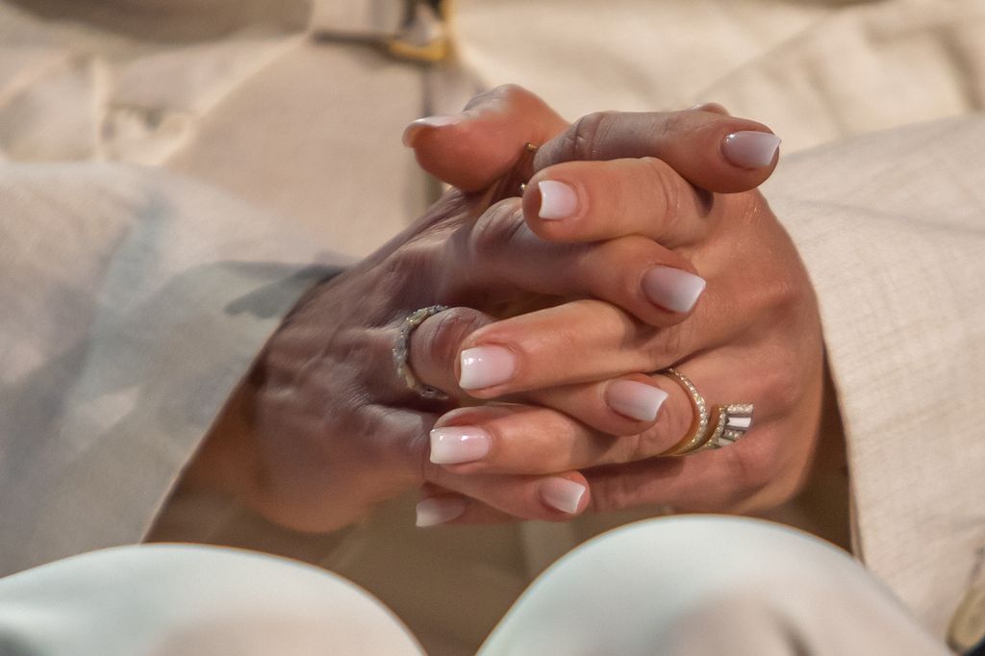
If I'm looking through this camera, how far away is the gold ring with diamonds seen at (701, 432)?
29.5 cm

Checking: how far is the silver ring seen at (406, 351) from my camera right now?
31.0 cm

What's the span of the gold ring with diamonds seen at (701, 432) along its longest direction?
2.1 cm

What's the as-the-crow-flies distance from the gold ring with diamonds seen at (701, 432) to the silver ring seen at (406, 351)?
6.4 cm

